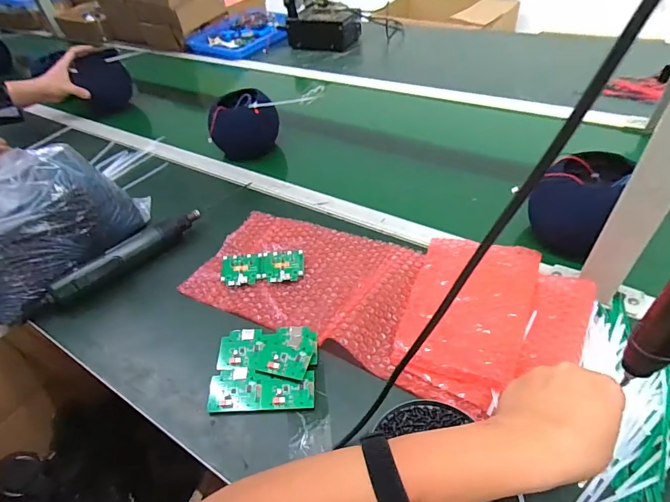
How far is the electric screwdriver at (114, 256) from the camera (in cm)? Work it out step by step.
Edge pixels: (43, 305), (199, 212)
True span parallel to the image plane ≈ 26.6 cm
Span in pixels = √((199 - 43)² + (305 - 212)²) = 182 px
Focal length ≈ 410 px
Distance = focal length × true span / span in pixels = 410 × 26.6 / 182 = 59.9 cm
